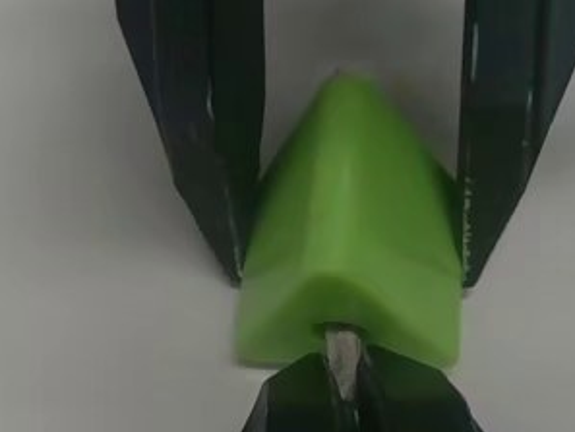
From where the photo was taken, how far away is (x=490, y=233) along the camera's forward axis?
10.4 centimetres

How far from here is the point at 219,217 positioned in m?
0.108

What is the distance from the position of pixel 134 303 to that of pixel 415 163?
48mm

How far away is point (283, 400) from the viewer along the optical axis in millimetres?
80

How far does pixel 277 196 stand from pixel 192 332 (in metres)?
0.025

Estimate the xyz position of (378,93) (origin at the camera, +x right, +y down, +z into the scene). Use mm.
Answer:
(13, -18, 116)

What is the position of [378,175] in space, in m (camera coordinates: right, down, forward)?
(0.012, -0.005, 0.105)

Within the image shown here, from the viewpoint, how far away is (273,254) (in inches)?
4.11

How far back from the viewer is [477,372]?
0.110 metres

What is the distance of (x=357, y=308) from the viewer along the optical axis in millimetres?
96

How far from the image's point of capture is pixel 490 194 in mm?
99

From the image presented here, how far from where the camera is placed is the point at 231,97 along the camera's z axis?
100 mm

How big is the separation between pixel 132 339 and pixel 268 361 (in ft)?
0.075

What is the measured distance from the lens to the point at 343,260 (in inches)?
3.70

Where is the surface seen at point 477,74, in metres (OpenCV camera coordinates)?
(0.022, -0.017, 0.093)

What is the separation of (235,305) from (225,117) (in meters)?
0.032

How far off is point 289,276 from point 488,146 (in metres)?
0.029
